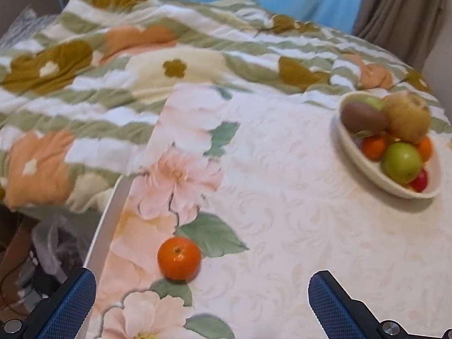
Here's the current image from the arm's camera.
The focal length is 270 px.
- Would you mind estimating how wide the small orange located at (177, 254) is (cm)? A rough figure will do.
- ~4 centimetres
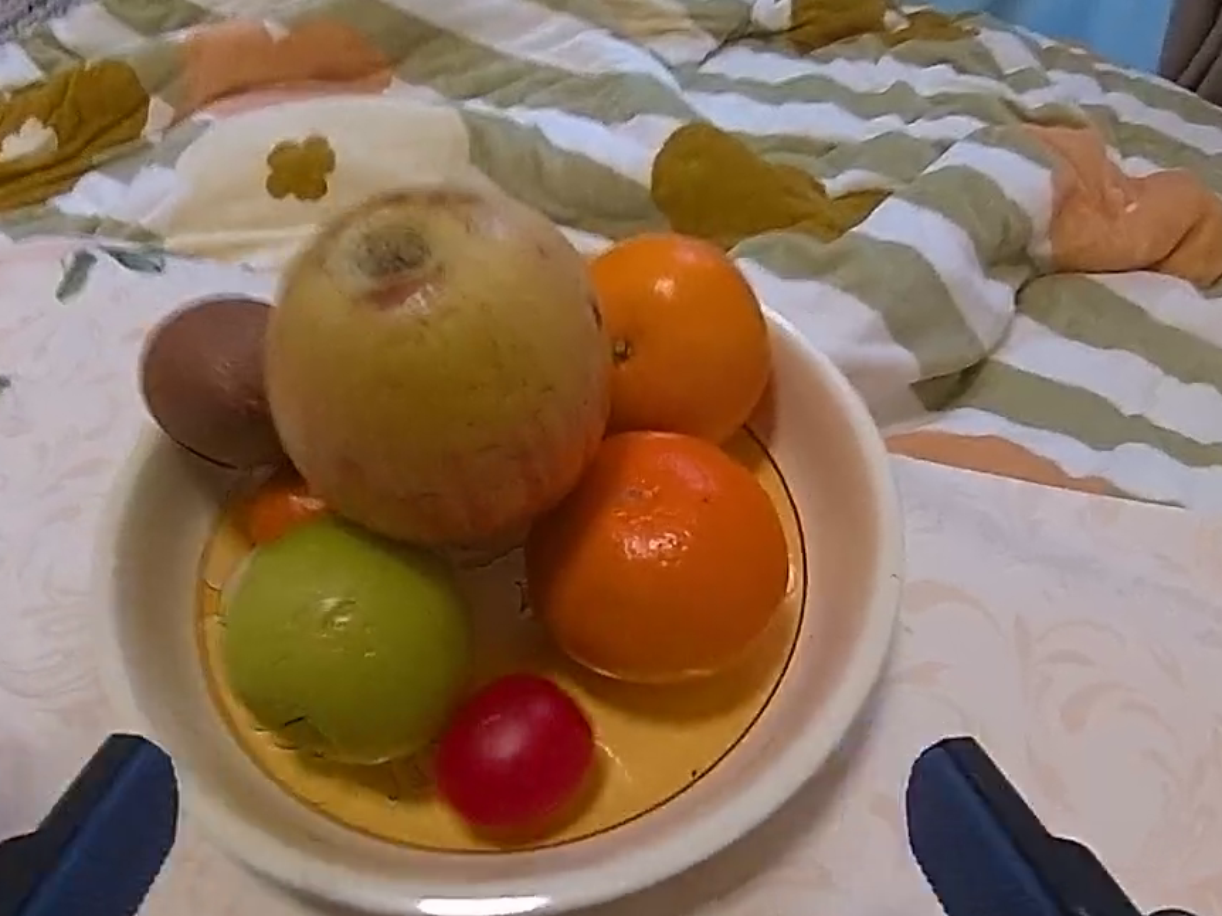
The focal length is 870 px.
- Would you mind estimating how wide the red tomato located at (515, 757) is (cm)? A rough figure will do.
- ~3 centimetres
